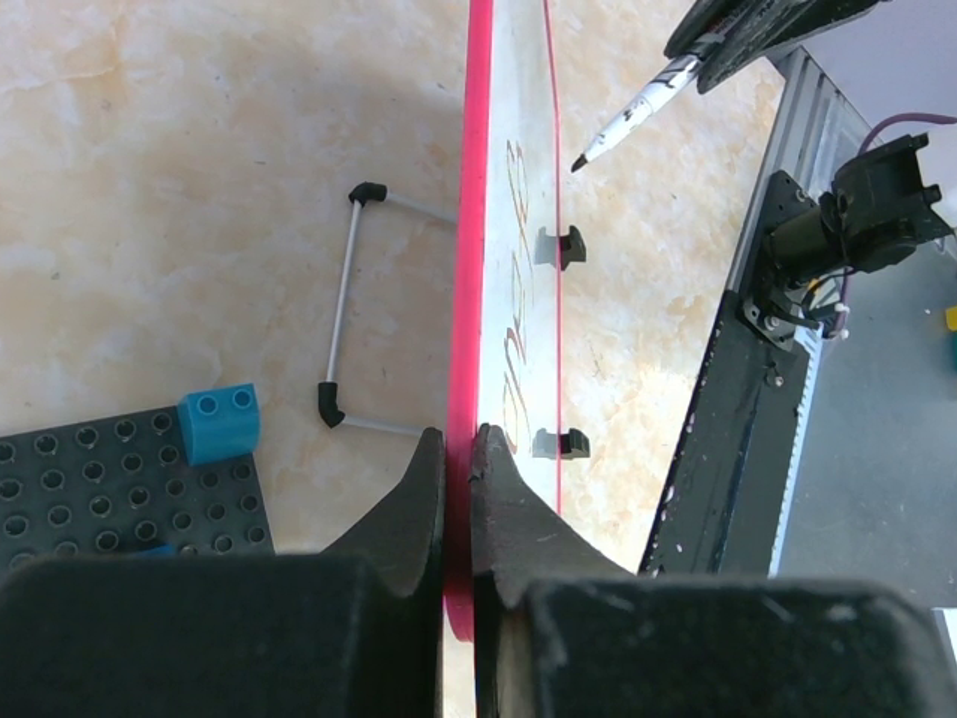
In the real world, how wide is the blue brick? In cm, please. 4 cm
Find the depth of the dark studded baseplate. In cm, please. 28 cm
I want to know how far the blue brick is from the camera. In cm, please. 30 cm
